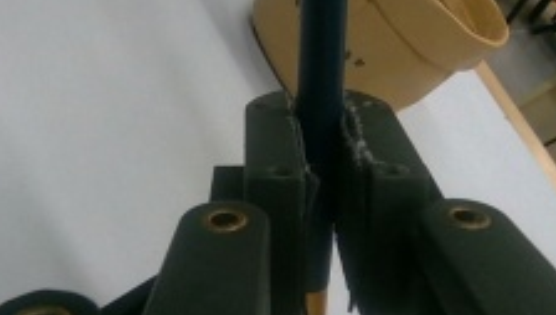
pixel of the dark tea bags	not in the image
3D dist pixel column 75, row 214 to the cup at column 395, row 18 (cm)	12.6
